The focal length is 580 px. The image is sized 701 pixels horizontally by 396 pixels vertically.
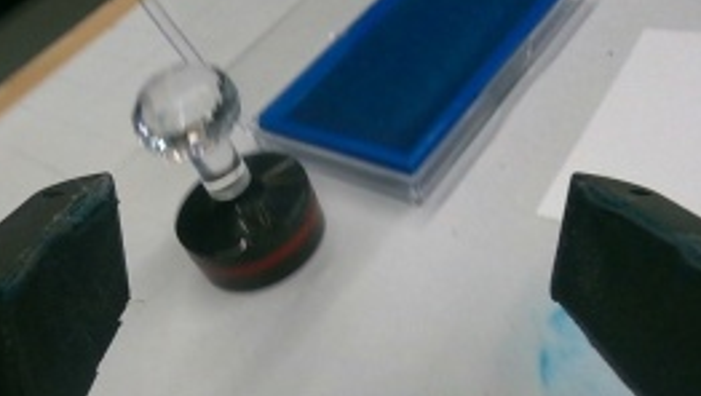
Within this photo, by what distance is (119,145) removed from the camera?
304 mm

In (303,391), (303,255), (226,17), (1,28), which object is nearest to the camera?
(303,391)

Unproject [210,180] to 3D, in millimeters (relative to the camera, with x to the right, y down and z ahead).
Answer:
(-48, -6, 195)

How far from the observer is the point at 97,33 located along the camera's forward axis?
46.7 cm

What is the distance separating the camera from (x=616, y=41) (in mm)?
248

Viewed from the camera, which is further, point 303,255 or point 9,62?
point 9,62

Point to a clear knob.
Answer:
(185,108)

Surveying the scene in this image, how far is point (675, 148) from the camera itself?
0.20 meters

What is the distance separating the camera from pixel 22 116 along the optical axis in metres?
0.36

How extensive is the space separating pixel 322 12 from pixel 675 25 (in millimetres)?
177

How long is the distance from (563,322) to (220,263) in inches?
4.35

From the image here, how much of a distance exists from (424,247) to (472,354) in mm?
45

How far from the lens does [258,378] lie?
0.593 ft

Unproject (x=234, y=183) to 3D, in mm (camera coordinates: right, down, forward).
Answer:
(-40, -5, 197)

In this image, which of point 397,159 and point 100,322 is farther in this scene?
point 397,159

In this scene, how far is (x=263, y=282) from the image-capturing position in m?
0.20

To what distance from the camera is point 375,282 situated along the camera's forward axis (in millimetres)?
196

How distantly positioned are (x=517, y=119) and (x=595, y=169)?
0.04 m
